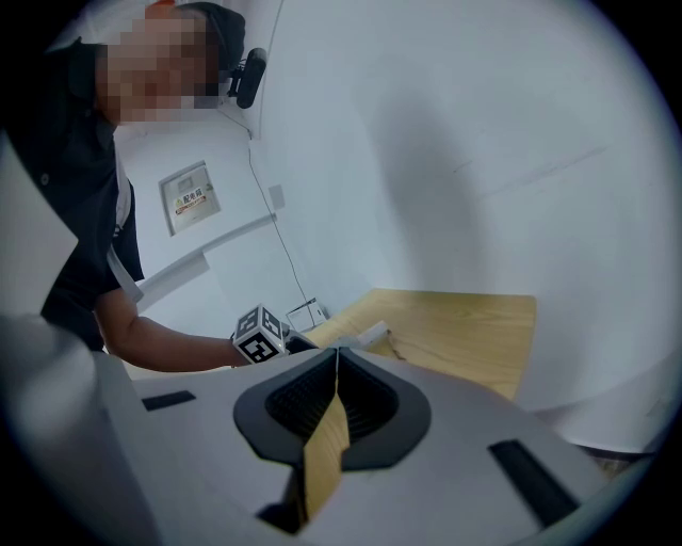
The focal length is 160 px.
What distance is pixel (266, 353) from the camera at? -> Depth: 24.5 cm.
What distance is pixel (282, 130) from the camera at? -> Depth: 71.5 cm.
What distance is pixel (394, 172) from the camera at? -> Depth: 38.8 cm.
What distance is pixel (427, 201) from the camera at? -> Depth: 35.6 cm.
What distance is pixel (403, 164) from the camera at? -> Depth: 35.6 cm.
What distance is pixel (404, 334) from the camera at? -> Depth: 36.6 cm.
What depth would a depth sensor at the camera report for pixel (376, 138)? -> About 37.0 cm.
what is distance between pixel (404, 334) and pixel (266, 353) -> Best guess: 30.8 cm.
